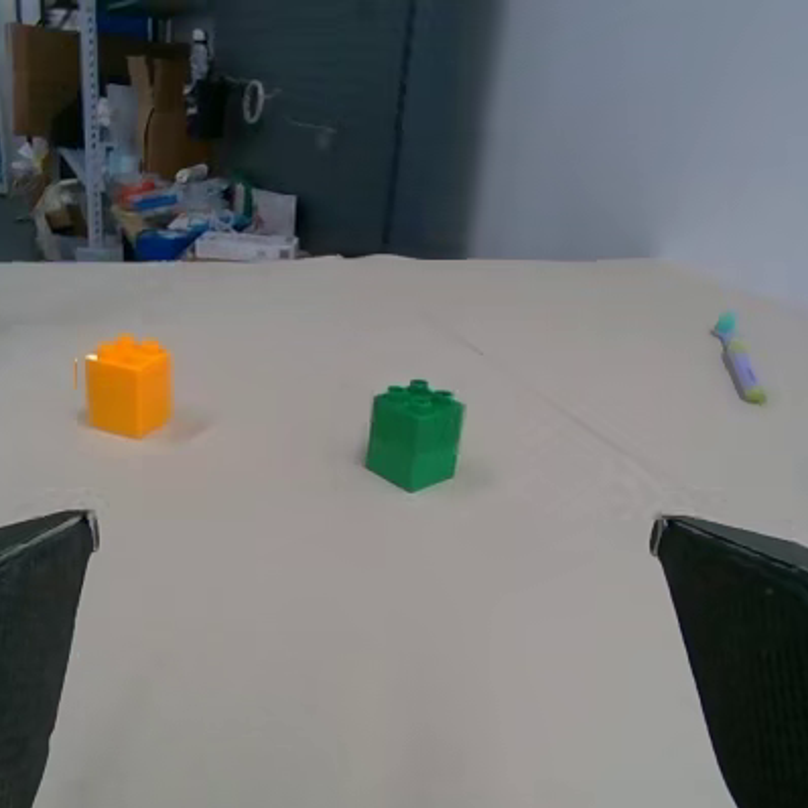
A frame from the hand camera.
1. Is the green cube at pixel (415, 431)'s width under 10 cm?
Yes
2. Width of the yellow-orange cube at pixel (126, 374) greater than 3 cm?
Yes
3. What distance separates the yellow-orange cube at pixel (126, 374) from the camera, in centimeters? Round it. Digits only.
39
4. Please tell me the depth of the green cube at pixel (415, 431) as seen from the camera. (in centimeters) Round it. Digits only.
36
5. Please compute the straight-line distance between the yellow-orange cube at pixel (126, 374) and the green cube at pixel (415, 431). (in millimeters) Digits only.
141
